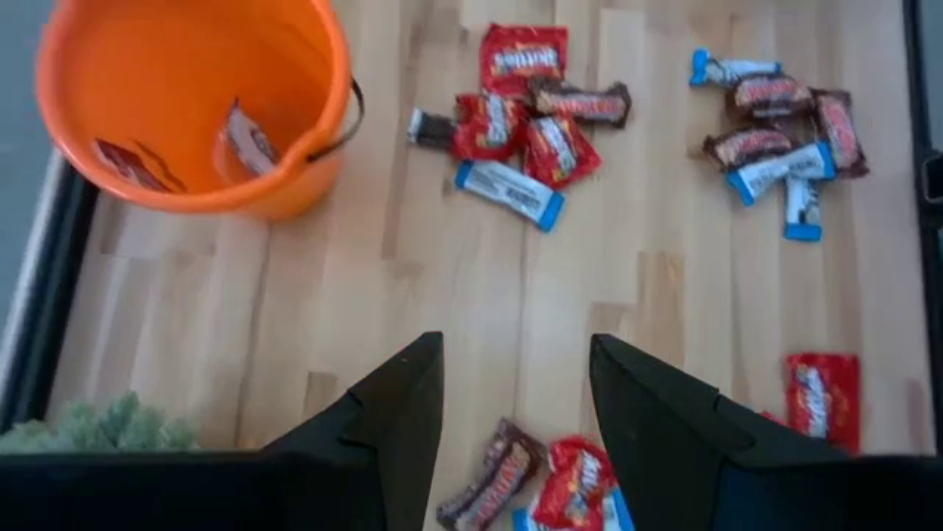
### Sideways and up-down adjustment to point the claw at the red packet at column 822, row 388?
Right: 11.2 inches; down: 7.0 inches

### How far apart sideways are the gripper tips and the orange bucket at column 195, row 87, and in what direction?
Left: 8.6 inches

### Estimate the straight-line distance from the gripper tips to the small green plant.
Approximately 11.3 inches

